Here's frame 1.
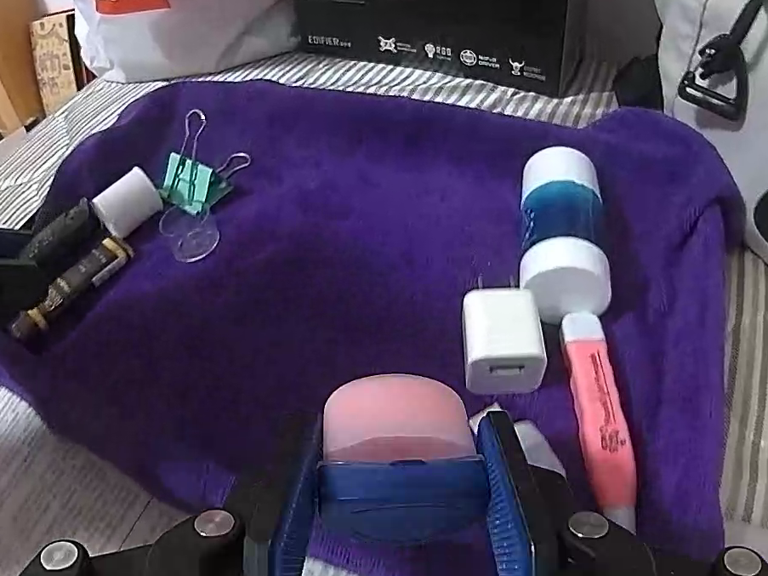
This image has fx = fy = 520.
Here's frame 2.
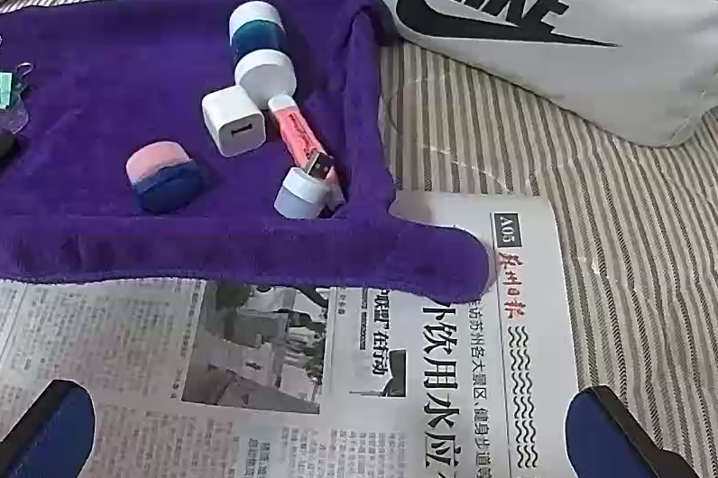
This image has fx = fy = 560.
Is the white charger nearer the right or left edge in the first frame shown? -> Right.
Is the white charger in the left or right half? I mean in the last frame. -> Left.
